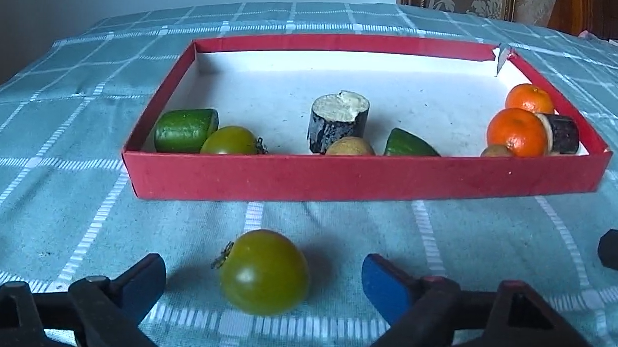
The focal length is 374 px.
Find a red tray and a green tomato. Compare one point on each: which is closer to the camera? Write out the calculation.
Red tray: at (366, 177), depth ≈ 18.6 cm
Green tomato: at (264, 273), depth ≈ 13.2 cm
Depths: 13.2 < 18.6
Closer: green tomato
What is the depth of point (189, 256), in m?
0.176
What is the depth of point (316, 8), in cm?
58.3
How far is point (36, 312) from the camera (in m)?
0.071
